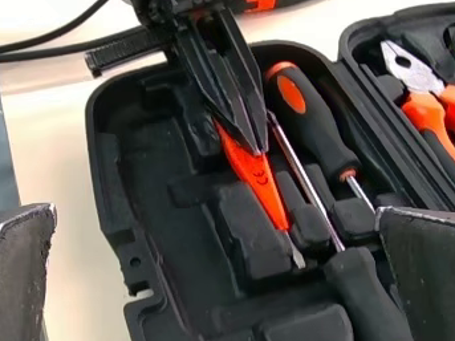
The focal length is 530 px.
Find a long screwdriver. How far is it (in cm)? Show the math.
Pixel: (304, 114)
Endpoints: (307, 150), (337, 127)
Apparent span = sqrt((337 - 307)**2 + (150 - 127)**2) = 38 px
Actual span ~ 2.0 cm
Depth = focal length * actual span / apparent span = 530 * 2.0 / 38 = 27.9 cm
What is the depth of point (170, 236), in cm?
24.9
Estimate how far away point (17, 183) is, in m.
0.28
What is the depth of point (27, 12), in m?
0.38
